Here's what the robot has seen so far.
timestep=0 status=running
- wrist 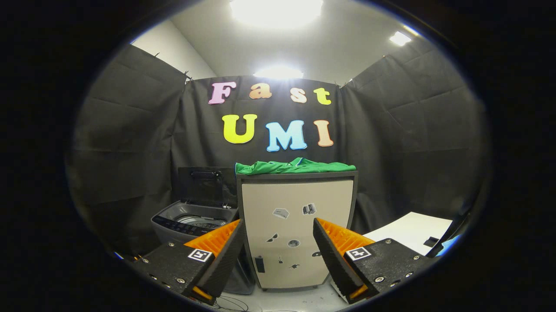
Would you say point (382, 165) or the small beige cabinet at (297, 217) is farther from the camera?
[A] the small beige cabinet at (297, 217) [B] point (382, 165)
B
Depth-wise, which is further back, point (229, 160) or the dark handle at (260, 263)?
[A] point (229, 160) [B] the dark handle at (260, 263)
A
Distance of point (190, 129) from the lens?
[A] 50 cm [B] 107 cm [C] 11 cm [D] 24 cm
B
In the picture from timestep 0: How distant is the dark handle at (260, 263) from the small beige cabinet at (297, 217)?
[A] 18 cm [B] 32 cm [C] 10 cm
B
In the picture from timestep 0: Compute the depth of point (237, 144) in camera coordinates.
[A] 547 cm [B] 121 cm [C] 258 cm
B
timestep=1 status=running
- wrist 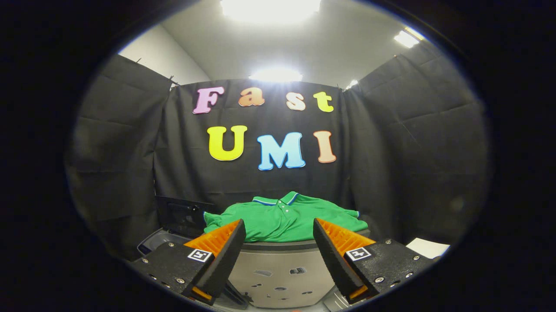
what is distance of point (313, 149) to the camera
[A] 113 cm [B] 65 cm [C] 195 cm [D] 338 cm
A
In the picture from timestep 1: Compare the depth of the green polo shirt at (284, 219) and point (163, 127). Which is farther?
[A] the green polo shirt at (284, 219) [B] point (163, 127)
B
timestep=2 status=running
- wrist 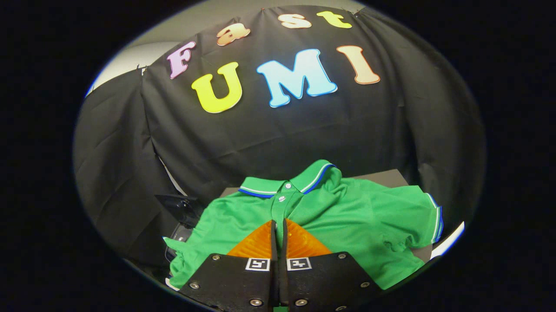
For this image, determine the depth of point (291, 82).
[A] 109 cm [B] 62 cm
B
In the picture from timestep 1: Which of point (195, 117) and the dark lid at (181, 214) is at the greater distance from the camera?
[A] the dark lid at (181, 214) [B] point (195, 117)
B
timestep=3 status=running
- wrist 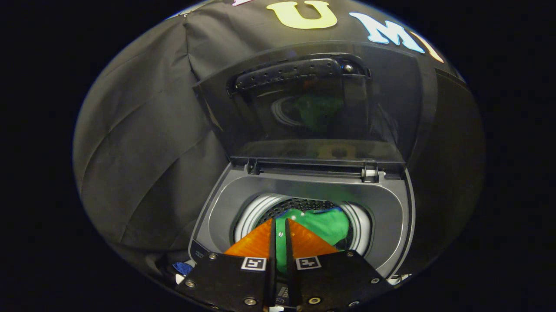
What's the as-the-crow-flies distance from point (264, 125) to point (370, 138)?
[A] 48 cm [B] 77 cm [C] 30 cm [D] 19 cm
D
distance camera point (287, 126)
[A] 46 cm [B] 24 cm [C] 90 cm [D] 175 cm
B
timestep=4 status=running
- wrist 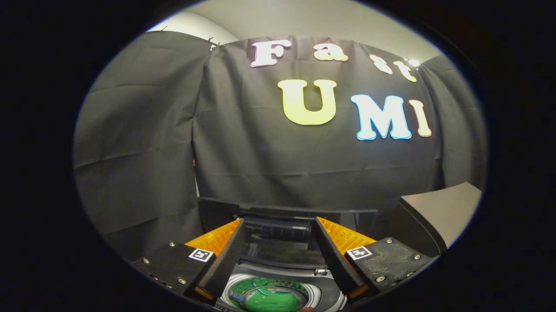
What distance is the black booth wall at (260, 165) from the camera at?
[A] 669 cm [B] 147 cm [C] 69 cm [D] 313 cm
C
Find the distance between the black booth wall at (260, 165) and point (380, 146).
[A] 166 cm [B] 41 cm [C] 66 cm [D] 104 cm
C
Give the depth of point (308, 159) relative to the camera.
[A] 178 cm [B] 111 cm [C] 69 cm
C
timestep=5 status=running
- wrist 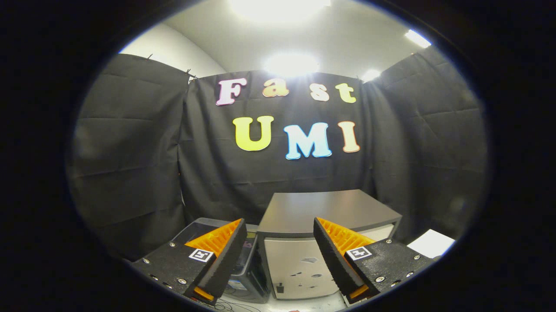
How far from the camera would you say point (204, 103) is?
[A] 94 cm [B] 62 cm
A
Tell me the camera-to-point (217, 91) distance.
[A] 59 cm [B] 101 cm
B
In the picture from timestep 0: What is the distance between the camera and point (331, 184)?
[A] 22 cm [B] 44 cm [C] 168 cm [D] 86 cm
B
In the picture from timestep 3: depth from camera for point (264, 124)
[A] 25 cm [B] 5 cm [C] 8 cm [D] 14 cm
A
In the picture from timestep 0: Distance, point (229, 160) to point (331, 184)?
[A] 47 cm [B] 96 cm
B
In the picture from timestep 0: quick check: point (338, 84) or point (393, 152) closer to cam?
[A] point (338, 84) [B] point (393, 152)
B
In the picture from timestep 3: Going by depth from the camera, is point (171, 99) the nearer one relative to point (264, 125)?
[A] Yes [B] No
B
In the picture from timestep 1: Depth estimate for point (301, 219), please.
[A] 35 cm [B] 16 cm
A
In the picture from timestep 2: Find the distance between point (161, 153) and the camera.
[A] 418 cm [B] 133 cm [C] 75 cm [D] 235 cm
C
